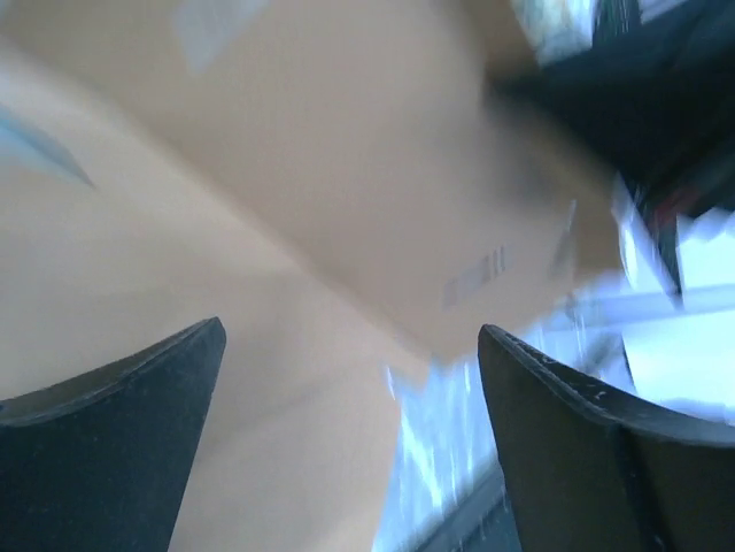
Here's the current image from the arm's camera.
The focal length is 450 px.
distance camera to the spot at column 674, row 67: 14 cm.
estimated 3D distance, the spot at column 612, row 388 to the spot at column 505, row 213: 16 cm.
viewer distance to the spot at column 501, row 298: 29 cm.
